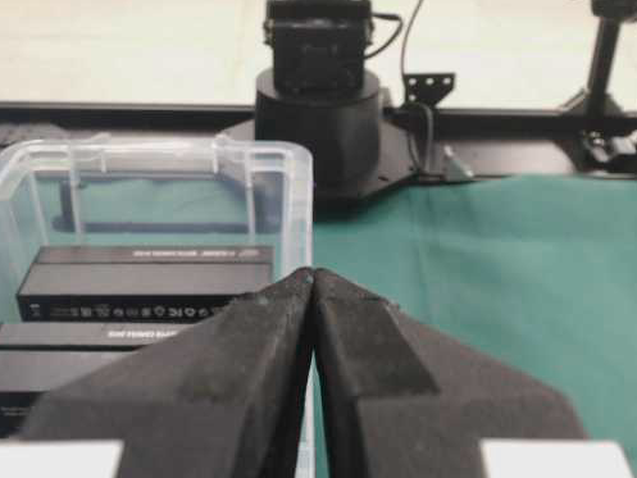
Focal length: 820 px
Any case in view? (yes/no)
Yes
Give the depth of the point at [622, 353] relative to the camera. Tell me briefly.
It's roughly 59.0 cm from the lens.
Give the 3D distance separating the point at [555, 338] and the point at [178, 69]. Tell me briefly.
Approximately 231.2 cm.
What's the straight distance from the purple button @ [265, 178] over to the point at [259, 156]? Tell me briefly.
There isn't a purple button in this view.
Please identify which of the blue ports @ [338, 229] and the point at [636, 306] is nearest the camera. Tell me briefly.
I can't see the blue ports here.
